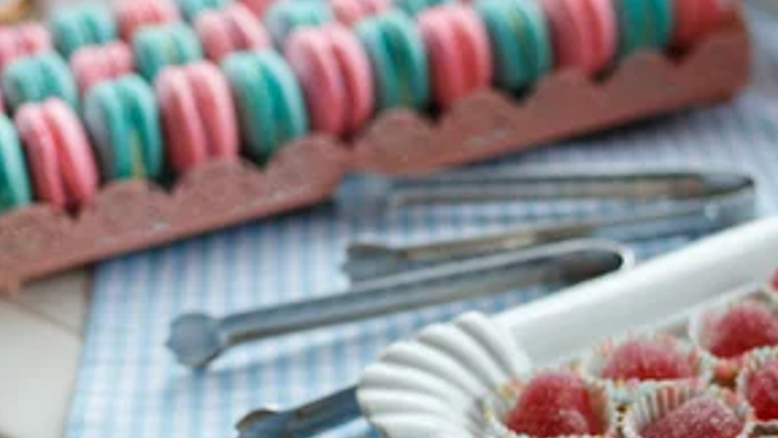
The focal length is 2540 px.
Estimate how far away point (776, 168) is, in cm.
92.6
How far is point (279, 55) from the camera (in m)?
0.914
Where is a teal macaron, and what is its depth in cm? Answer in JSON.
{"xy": [266, 101], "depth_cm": 89.2}
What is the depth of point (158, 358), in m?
0.833
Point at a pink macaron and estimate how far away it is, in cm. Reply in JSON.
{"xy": [333, 77], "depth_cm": 89.7}
